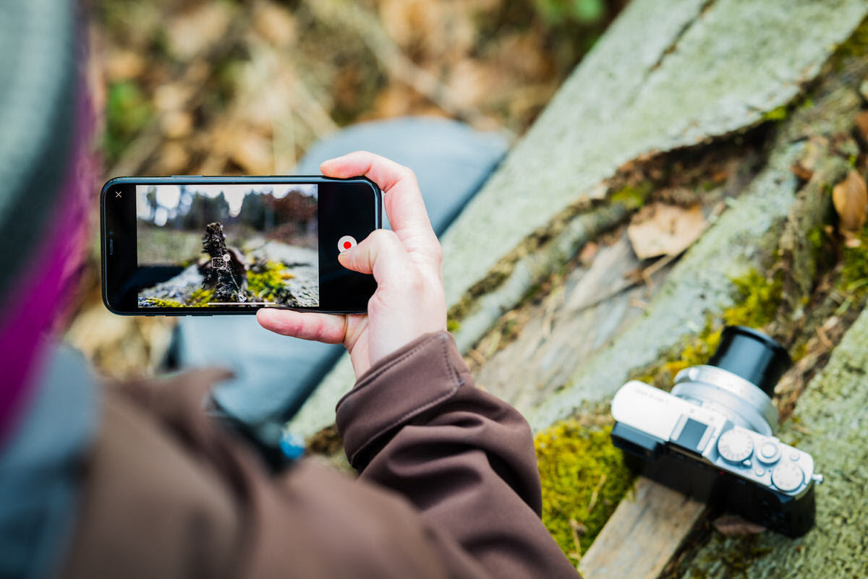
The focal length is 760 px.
Question: How much more remote from the camera is the black smartphone located at [235, 243] than the digital camera located at [721, 435]? Roughly is fine.
Answer: 7 centimetres

Question: Compute the depth of the camera lens located at [738, 379] in camera coordinates. Roughly is fine.
Answer: 39 centimetres

Question: How far off is the spot at pixel [492, 379] from whoever took this picture? Roughly is fine.
Answer: 49 centimetres

Question: What distance separates the spot at pixel [840, 147] from the camera? Roughly is fine.
Answer: 47 centimetres

Question: How far does the camera sit from the spot at pixel [641, 117]? Roughly is fine.
Answer: 51 centimetres

Question: Does the spot at pixel [784, 275] fall at a range of less than 60 centimetres from the camera? (Y/N)
Answer: Y

